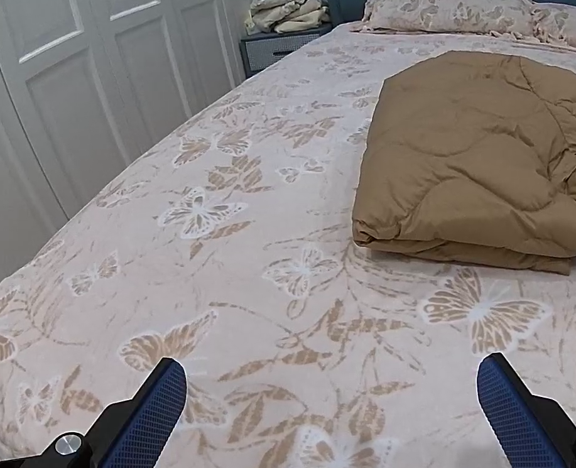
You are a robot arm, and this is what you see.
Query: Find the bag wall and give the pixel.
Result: Can't see any bag wall.
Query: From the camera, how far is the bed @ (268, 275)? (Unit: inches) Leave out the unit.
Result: 15.0
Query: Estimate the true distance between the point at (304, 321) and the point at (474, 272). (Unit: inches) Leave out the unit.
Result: 6.5
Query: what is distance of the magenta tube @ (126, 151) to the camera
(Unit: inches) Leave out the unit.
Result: Magenta tube not found.
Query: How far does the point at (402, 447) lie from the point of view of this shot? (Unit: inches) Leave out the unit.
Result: 8.7
